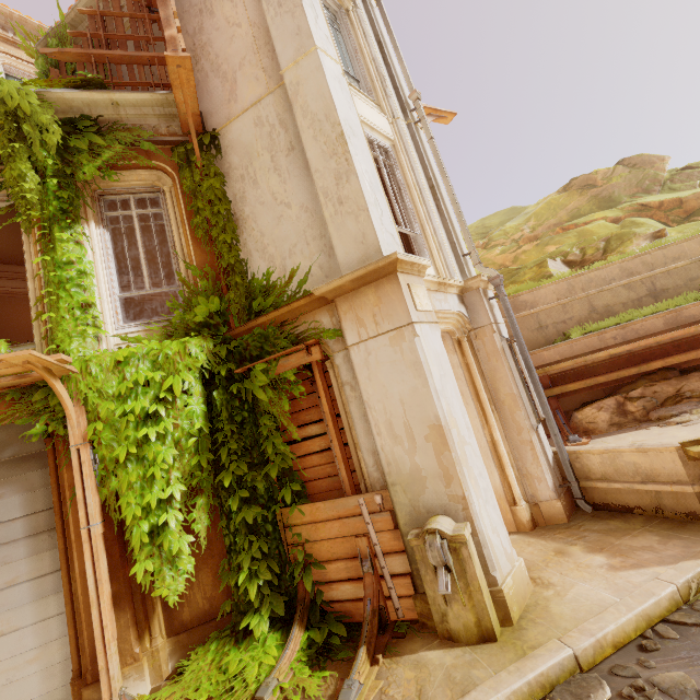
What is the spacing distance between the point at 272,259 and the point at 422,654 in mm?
5660

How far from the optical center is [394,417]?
4.59 m

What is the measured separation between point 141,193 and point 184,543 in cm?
609

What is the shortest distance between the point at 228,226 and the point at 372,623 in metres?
6.24

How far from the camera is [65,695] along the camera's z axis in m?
4.51

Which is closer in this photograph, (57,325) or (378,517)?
(378,517)

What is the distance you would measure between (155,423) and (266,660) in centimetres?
335

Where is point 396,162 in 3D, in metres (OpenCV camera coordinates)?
(0.96, -3.88, 7.25)

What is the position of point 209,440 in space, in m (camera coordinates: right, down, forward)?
(-2.12, 1.36, 5.29)

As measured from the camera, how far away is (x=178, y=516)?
15.8ft

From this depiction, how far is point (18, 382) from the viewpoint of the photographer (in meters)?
4.79

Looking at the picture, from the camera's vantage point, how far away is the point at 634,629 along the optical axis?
3.50 meters

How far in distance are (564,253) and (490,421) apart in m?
10.1

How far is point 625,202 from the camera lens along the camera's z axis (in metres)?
17.8

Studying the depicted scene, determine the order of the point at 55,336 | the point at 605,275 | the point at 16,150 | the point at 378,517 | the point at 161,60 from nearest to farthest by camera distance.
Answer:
the point at 378,517
the point at 55,336
the point at 16,150
the point at 161,60
the point at 605,275

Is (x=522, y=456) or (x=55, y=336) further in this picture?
(x=522, y=456)

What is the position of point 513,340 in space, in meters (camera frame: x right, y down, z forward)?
(3.02, -0.17, 6.46)

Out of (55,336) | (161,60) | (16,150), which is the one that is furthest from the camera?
(161,60)

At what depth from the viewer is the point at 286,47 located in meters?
5.84

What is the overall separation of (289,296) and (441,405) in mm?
2926

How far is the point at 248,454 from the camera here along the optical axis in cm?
537

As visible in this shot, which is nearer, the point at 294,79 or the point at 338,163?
the point at 338,163

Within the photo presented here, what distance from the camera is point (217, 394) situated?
5.41 metres
